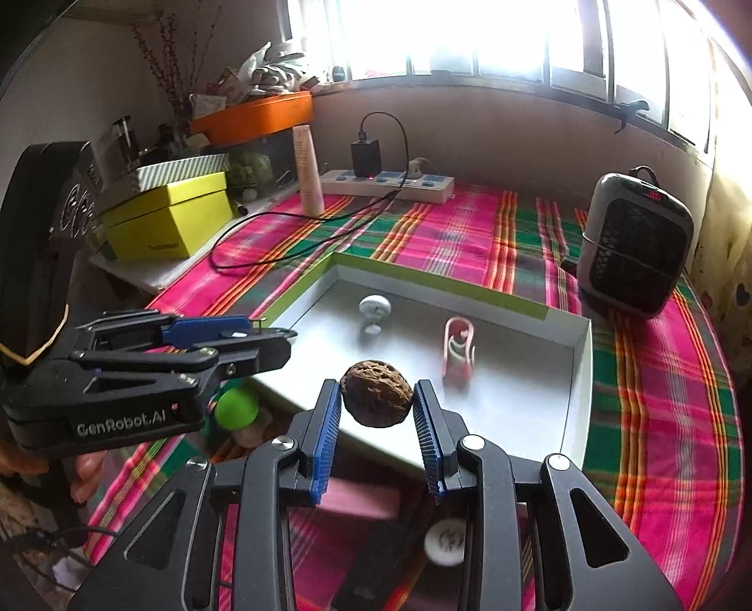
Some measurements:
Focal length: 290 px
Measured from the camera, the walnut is eleven centimetres away.
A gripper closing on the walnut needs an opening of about three centimetres.
